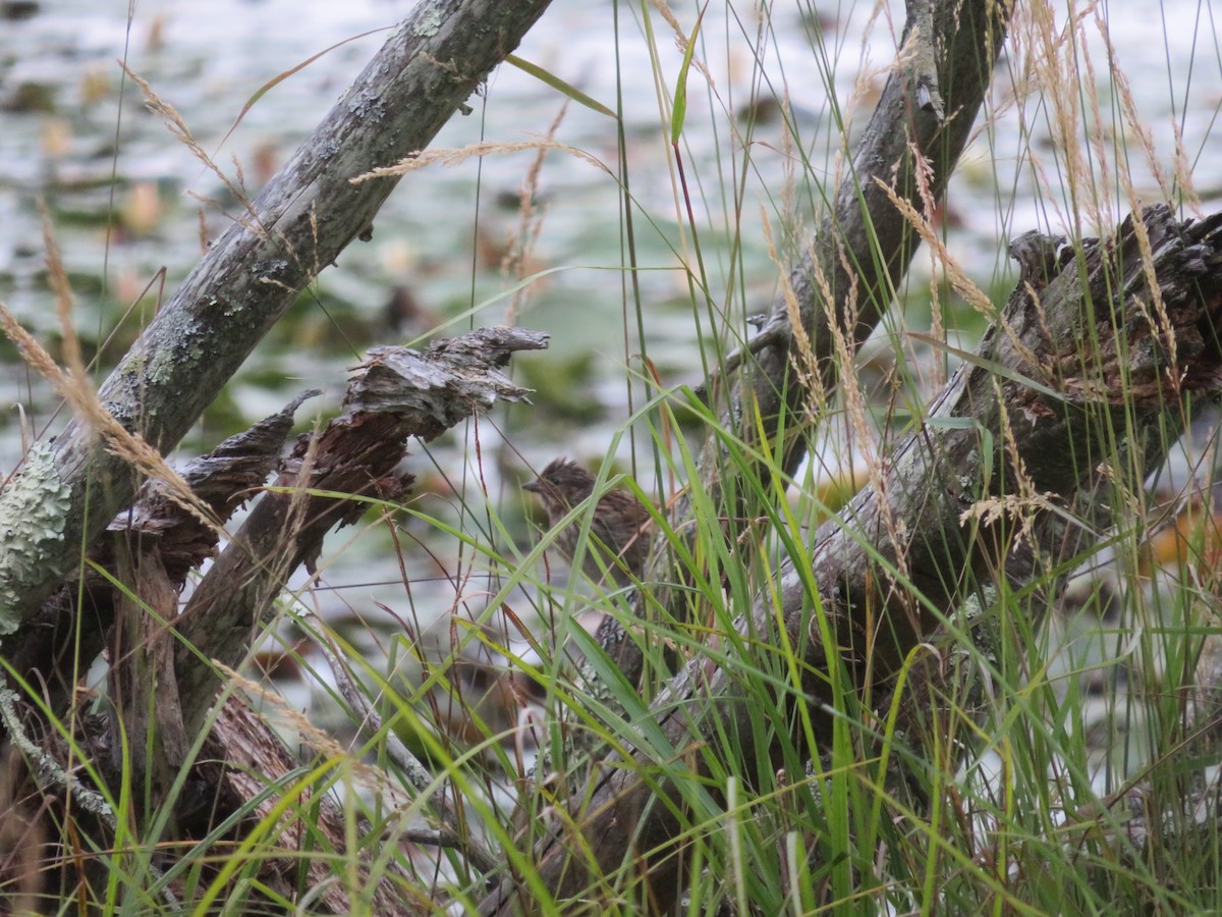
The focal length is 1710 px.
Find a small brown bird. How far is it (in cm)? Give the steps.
Pixel: (604, 525)
Endpoints: (543, 470), (643, 570)
Apparent size = √((643 − 543)² + (570 − 470)²) = 141 px
Actual size ≈ 11.7 cm
Distance from the camera = focal length × actual size ÷ apparent size = 1710 × 11.7 ÷ 141 = 141.9 cm
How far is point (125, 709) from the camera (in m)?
1.113
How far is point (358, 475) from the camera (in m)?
1.097
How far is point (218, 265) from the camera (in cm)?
109.1
